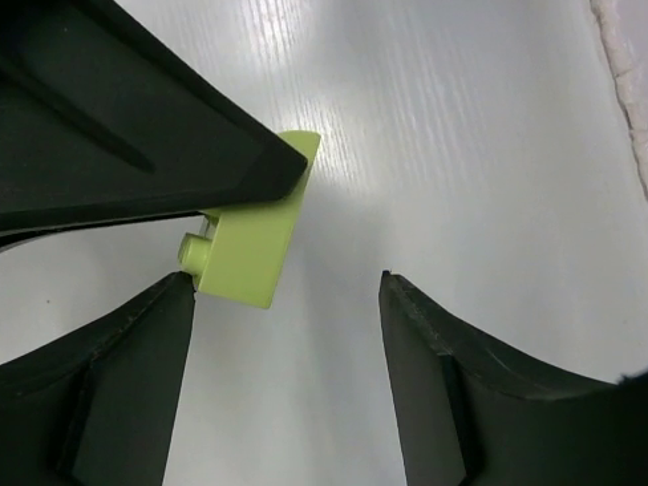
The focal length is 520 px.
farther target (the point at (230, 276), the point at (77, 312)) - the point at (77, 312)
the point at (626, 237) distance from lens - 263 millimetres
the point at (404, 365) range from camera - 119 millimetres
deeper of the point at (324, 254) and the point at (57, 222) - the point at (324, 254)
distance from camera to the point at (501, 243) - 271 millimetres
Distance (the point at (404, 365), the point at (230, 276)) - 47 millimetres
